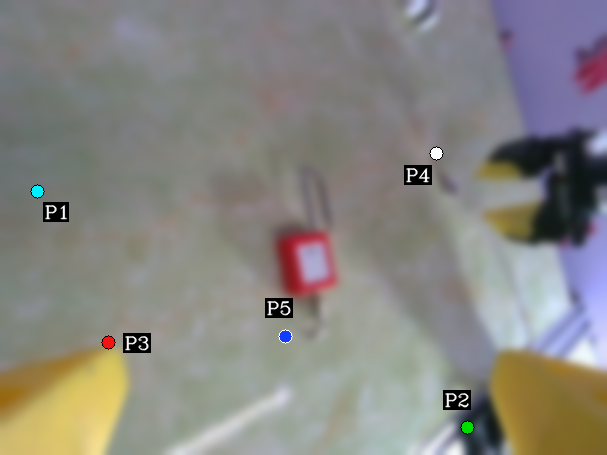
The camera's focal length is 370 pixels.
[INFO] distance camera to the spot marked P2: 15.9 in.
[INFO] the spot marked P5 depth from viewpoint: 11.5 in.
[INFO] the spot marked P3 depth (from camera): 8.7 in.
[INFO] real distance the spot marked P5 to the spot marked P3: 4.9 in.
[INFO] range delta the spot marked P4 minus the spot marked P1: 9.9 in.
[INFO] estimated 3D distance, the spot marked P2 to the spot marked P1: 17.8 in.
